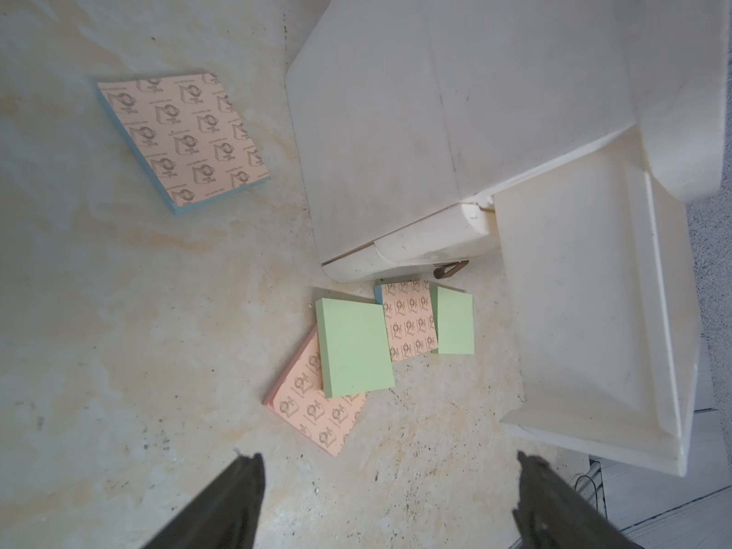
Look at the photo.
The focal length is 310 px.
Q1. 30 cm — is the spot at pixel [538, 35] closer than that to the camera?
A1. yes

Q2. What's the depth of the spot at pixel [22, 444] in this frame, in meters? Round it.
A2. 0.16 m

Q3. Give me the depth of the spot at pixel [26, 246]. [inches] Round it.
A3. 7 in

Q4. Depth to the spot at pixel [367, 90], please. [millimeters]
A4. 216 mm

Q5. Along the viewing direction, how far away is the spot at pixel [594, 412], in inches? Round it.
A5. 6 in

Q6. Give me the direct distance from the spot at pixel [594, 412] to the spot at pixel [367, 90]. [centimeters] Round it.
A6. 23 cm

